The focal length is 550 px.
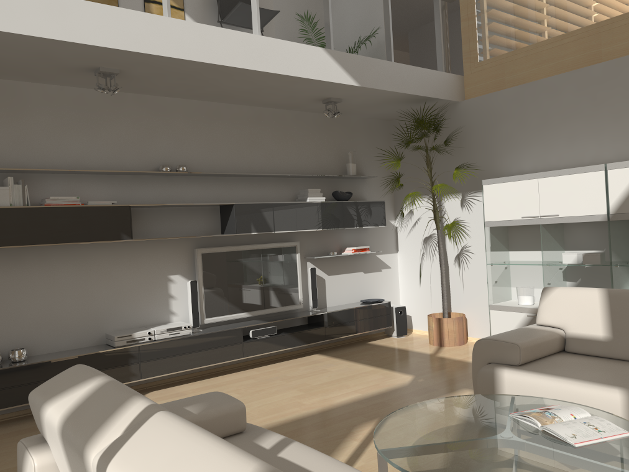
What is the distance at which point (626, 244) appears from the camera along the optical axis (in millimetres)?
4750

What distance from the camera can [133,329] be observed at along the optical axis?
4.94 m

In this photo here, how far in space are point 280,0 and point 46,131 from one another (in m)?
4.06

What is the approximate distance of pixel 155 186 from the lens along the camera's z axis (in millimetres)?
5156

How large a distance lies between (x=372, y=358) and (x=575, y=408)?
312 centimetres

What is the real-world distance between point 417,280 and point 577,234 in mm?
2100

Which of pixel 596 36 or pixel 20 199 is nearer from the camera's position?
pixel 20 199

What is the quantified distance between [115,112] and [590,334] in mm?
4212

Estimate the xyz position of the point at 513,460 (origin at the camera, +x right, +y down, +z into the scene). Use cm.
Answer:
(80, 90, 221)

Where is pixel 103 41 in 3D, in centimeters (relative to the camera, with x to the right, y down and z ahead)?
(-146, -135, 383)

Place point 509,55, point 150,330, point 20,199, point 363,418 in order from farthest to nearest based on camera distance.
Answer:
point 509,55, point 150,330, point 20,199, point 363,418

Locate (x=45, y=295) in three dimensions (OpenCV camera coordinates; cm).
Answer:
(-222, 49, 456)

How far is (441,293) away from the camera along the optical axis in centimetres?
654

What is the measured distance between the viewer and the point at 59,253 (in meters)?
4.63

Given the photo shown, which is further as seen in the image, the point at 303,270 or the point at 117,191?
the point at 303,270

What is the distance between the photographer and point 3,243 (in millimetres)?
4118

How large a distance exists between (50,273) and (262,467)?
403 cm

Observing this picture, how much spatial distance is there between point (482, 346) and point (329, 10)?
335 centimetres

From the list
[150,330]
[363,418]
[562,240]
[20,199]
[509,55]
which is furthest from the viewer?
[509,55]

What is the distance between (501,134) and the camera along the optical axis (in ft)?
19.0

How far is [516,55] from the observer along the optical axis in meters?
5.73

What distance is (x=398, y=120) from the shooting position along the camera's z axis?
6.95m

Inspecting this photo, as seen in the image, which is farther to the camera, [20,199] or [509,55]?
[509,55]
